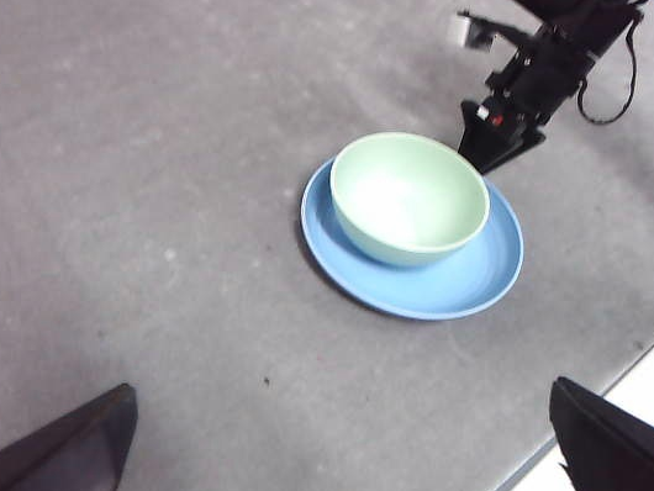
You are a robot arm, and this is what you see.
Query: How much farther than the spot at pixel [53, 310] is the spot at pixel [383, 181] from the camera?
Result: 4.9 inches
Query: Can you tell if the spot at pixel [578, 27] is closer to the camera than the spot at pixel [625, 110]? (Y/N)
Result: Y
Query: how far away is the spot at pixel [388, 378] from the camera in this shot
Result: 16.6 inches
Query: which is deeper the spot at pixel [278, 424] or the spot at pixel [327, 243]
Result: The spot at pixel [327, 243]
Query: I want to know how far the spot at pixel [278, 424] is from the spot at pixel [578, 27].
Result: 14.9 inches
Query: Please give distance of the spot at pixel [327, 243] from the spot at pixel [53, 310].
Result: 8.5 inches
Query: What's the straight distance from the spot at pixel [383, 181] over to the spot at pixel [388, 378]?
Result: 7.9 inches
